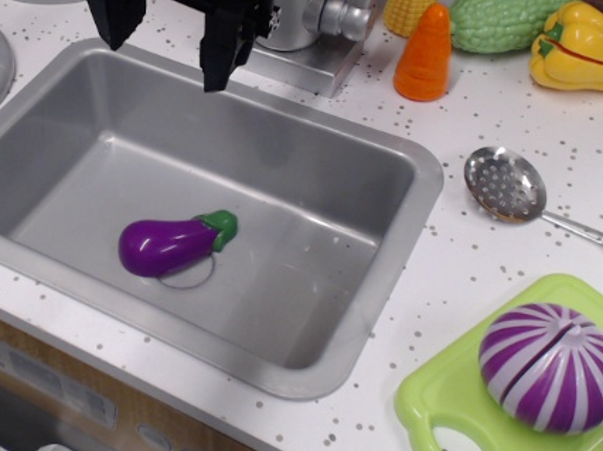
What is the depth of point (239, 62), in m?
0.392
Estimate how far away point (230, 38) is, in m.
0.349
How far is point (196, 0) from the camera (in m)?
0.359
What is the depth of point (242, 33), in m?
0.354
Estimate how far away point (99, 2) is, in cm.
37.9
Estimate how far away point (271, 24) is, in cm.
34.8
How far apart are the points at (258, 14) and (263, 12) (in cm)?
0.3
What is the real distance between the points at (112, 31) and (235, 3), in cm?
7.4
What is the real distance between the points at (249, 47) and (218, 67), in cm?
2.4
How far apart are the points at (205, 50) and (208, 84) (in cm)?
2.1
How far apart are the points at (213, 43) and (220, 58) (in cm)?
0.8
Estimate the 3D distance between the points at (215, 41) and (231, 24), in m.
0.014
